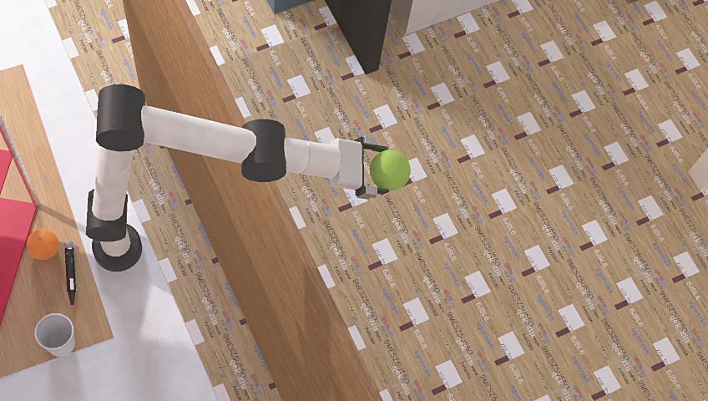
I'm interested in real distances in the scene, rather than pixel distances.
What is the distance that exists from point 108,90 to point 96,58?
5.814 ft

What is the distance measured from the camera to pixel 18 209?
7.154ft

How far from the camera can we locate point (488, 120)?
338.2 centimetres

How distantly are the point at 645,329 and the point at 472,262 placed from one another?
1.757 ft

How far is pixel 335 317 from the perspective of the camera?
1.89 m

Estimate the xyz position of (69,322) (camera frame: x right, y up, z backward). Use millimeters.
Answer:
(-529, -226, -2014)

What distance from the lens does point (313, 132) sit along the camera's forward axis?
3315 mm

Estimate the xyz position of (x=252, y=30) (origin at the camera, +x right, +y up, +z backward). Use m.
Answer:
(-0.324, 0.542, -3.451)

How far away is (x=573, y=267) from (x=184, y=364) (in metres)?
1.49

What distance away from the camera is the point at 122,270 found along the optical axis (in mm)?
2143

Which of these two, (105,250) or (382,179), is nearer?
(382,179)

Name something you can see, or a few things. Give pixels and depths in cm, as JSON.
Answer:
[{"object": "marker", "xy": [70, 271], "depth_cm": 212.2}]

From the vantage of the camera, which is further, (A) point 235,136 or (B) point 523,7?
(B) point 523,7

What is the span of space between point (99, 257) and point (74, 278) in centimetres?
6.4

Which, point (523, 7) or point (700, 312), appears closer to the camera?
point (700, 312)

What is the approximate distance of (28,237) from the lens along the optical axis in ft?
6.95

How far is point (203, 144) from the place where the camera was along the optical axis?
1710mm

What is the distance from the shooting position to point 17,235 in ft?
7.08
